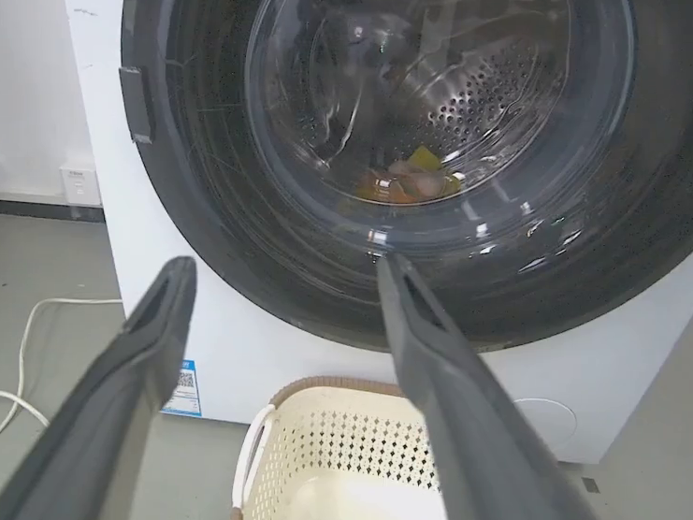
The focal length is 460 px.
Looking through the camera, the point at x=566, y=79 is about 40.2 centimeters away.
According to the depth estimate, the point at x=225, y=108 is 38.7 centimeters from the camera.
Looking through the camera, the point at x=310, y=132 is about 43.8 centimeters away.
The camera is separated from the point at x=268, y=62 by 39.0 centimeters.
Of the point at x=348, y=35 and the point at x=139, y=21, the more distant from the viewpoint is the point at x=348, y=35.
